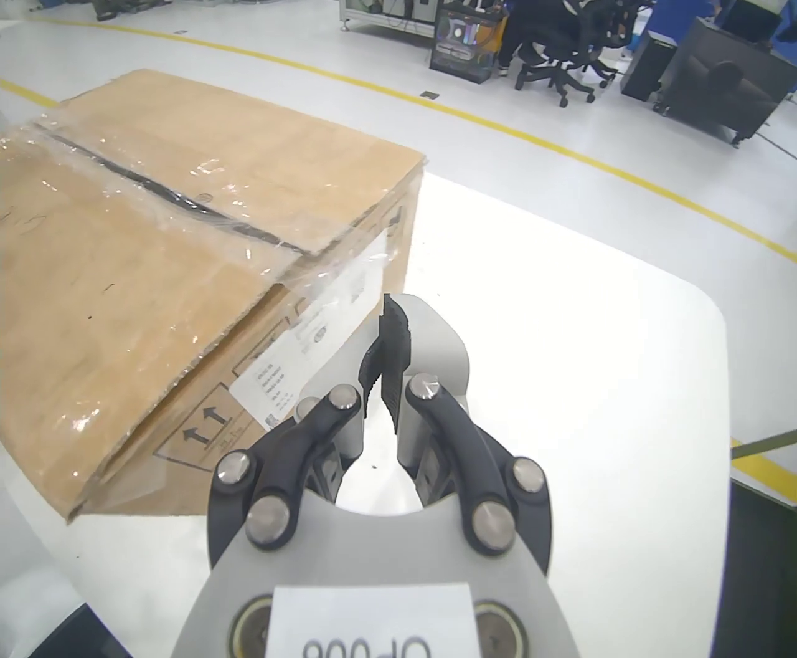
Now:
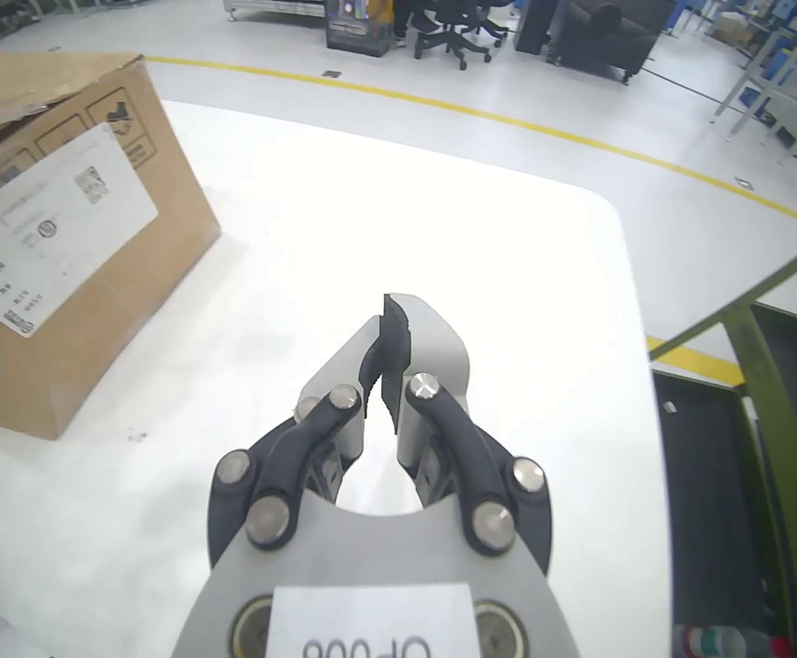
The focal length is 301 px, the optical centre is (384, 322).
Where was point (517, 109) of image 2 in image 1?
[613, 156]
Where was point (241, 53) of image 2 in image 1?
[349, 63]
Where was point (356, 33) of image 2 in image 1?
[460, 58]
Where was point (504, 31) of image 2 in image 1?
[612, 72]
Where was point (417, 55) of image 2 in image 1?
[518, 86]
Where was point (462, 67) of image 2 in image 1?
[562, 104]
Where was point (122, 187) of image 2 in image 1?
hidden
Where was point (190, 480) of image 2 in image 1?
hidden
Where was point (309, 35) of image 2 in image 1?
[414, 54]
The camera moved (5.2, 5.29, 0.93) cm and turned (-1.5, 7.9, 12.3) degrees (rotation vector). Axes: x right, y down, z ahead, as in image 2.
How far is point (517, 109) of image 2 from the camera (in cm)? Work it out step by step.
Match in image 1: (613, 156)
Lens distortion: too large to triangulate
Estimated depth ≈ 188.7 cm
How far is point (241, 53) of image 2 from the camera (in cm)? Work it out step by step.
Match in image 1: (349, 63)
Lens distortion: too large to triangulate
Estimated depth ≈ 216.1 cm
